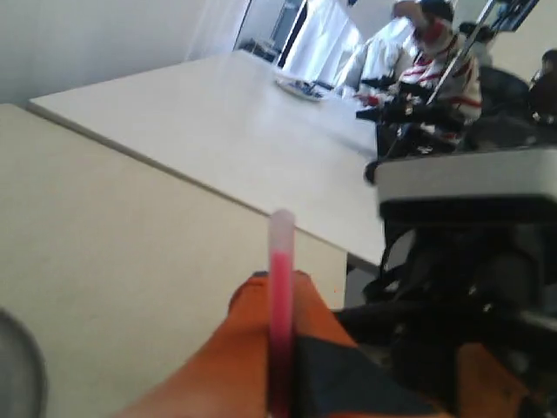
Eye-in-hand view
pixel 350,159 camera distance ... 1296 mm.
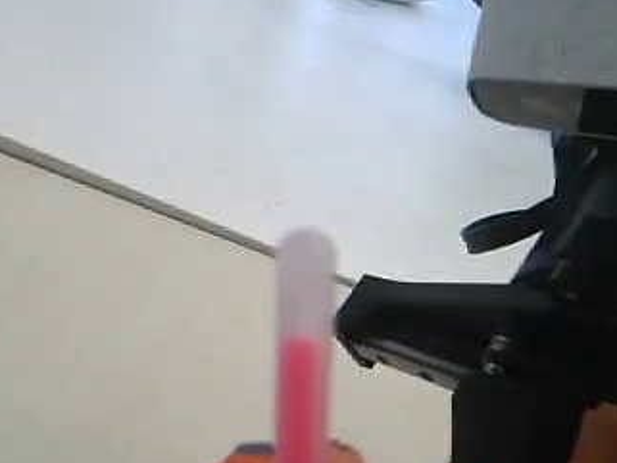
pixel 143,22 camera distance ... 1214 mm.
